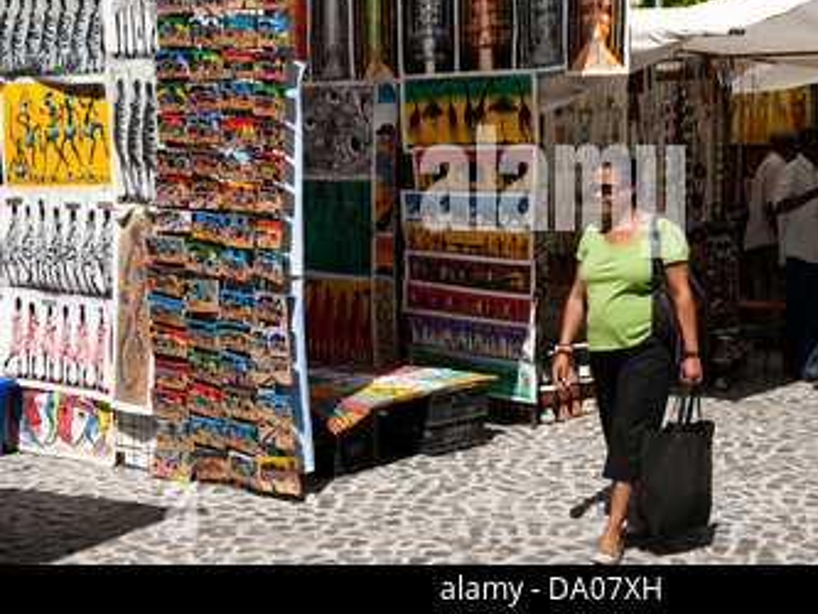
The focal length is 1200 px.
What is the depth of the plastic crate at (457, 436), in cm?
689.5
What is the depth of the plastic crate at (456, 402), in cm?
693.8
